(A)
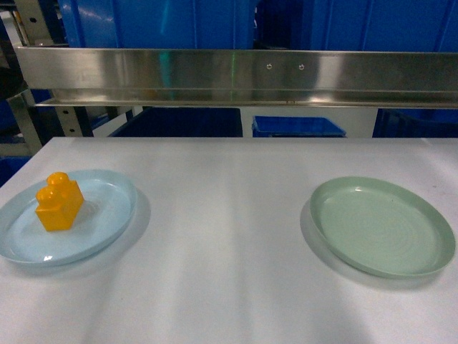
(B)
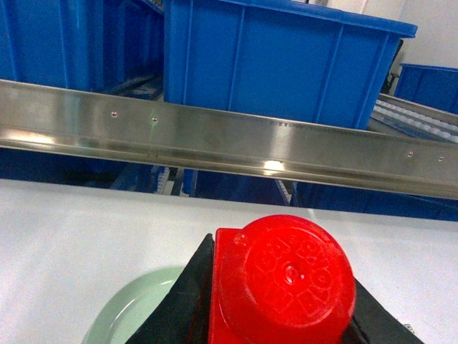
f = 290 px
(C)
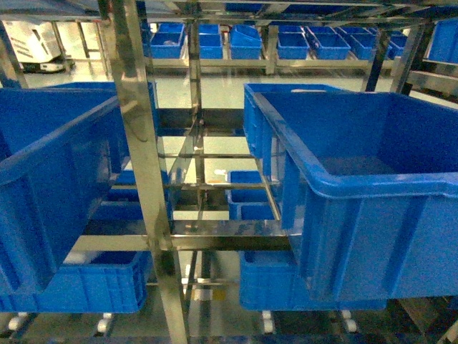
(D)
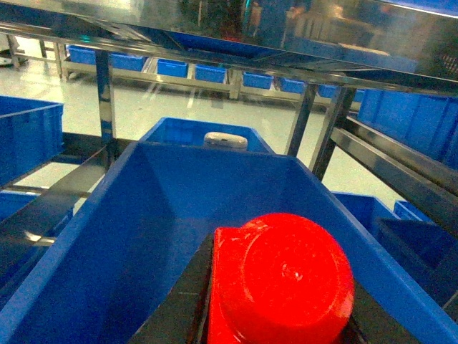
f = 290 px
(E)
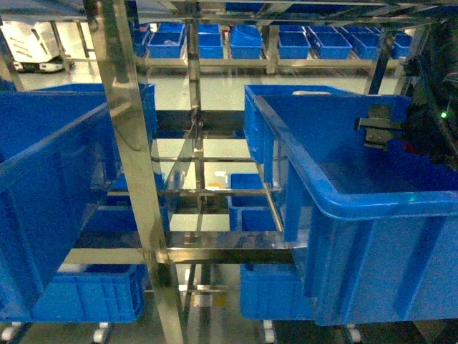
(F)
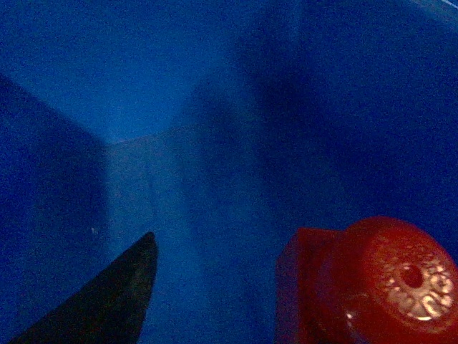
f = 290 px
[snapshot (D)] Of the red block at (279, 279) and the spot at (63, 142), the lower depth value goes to the red block at (279, 279).
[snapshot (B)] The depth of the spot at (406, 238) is twenty-one inches.
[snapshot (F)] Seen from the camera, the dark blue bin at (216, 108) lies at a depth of fourteen inches.
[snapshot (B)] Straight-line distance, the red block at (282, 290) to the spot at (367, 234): twenty-one inches.
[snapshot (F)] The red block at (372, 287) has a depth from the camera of three inches.
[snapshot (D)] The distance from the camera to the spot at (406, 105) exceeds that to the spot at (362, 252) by nineteen inches.
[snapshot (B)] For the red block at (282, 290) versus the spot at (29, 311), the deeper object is the spot at (29, 311).
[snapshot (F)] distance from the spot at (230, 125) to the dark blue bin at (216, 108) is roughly one inch
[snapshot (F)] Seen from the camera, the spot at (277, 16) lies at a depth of eleven inches.
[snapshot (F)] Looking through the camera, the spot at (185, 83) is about twelve inches away.
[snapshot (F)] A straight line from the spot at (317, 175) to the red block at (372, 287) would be nine inches long.
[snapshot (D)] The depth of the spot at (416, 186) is twenty-three inches.
